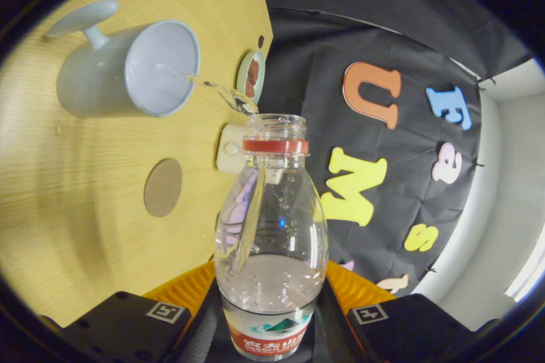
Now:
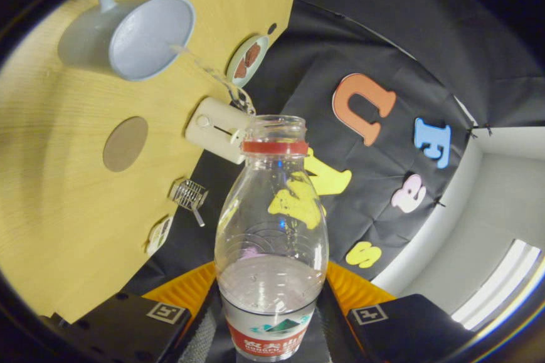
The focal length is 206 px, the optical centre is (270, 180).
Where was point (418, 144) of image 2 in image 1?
[437, 113]
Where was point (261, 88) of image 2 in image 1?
[274, 103]
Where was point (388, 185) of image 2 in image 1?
[424, 161]
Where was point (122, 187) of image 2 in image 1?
[173, 229]
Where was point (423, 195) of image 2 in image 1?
[460, 162]
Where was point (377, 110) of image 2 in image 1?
[388, 91]
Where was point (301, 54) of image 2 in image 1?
[298, 59]
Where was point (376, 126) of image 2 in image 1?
[393, 108]
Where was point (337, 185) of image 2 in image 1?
[376, 176]
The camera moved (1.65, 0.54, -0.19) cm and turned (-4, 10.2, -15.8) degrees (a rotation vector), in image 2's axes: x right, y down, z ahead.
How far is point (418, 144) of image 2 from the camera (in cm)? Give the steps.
Same point in image 1: (437, 113)
Lens distortion: too large to triangulate
Estimated depth ≈ 89.5 cm
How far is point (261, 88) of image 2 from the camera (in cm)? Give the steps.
Same point in image 1: (274, 103)
Lens distortion: too large to triangulate
Estimated depth ≈ 71.4 cm
